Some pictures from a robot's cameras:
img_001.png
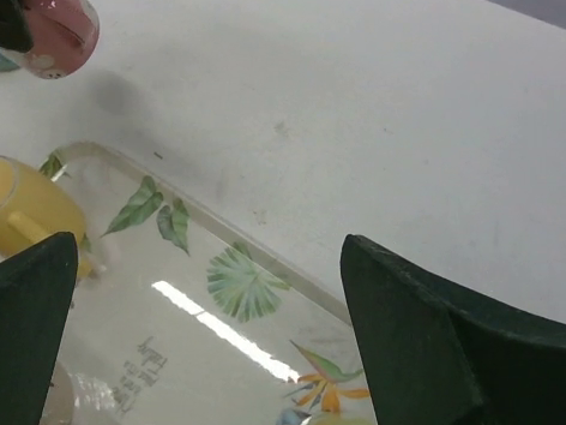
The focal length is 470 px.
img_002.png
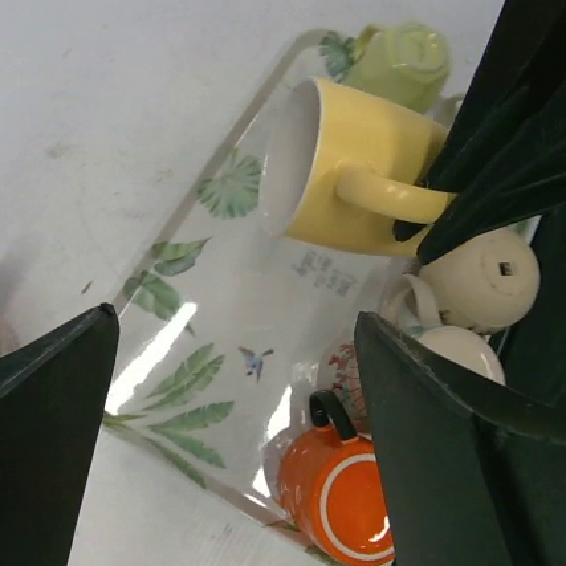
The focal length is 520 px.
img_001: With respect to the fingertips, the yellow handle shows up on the left side of the frame.
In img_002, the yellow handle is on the right.
